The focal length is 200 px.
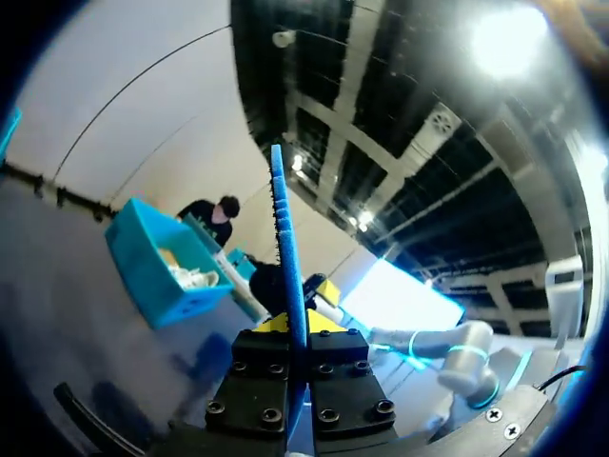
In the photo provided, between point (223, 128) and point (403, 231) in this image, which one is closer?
point (223, 128)

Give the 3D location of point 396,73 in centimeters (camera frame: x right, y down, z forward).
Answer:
(151.6, -258.2, 222.4)

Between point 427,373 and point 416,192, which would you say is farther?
point 416,192

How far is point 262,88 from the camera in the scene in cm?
398.5

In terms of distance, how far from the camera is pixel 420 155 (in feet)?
9.858

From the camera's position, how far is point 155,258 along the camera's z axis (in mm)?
345

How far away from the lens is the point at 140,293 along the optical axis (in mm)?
329

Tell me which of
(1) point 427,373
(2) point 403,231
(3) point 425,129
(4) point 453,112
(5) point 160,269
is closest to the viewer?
(5) point 160,269

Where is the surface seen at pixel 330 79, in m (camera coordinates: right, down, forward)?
(0.570, -3.134, 3.201)

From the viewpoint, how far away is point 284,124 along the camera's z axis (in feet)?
17.386

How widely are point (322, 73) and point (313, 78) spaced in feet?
0.926

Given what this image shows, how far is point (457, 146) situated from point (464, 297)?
3889 mm

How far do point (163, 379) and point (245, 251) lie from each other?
94.85 inches

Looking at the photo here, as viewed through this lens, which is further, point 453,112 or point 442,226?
point 442,226

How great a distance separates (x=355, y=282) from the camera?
218.2 cm

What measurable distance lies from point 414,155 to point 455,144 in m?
0.871

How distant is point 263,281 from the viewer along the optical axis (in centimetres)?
31.2

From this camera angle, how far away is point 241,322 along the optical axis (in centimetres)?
81.5

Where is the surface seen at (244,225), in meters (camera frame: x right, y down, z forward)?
(-0.823, -0.114, 2.747)

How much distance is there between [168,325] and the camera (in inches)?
15.13

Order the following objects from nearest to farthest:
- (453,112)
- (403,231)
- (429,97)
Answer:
(453,112) < (429,97) < (403,231)

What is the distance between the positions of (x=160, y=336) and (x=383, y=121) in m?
4.074

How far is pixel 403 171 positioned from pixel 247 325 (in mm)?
3924
